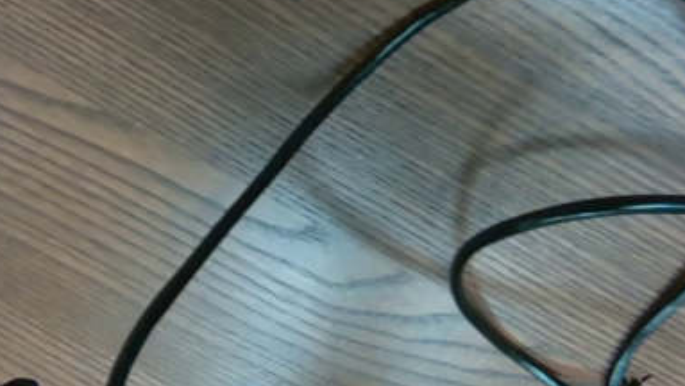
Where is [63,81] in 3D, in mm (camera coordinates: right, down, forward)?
(-105, -42, 218)

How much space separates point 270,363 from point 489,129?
0.141m

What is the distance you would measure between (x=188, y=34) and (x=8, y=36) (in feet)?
0.240

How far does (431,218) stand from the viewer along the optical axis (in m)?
0.212

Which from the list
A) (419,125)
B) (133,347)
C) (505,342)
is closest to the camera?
(419,125)

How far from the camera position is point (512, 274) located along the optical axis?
21.4 centimetres

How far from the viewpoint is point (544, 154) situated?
0.634 ft

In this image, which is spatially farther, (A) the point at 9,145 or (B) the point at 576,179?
(A) the point at 9,145

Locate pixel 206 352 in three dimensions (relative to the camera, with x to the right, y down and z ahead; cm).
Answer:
(-6.2, 7.3, 26.2)

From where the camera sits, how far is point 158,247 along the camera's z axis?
0.242 meters

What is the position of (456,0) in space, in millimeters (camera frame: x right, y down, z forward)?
(34, -58, 177)

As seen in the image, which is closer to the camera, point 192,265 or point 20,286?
point 192,265

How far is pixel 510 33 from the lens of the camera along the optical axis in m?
0.180

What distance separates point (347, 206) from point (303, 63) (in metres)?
0.055

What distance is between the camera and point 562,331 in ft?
0.722

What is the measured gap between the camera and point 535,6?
175 millimetres

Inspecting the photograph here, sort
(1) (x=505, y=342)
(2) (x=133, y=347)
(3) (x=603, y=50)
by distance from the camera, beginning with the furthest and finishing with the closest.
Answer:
(2) (x=133, y=347) > (1) (x=505, y=342) > (3) (x=603, y=50)

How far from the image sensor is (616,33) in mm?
174

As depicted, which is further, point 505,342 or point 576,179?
point 505,342

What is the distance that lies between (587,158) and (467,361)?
0.096 metres

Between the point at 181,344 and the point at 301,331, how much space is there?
60mm

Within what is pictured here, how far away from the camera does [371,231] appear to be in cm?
21.9

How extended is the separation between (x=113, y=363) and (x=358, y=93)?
7.23 inches
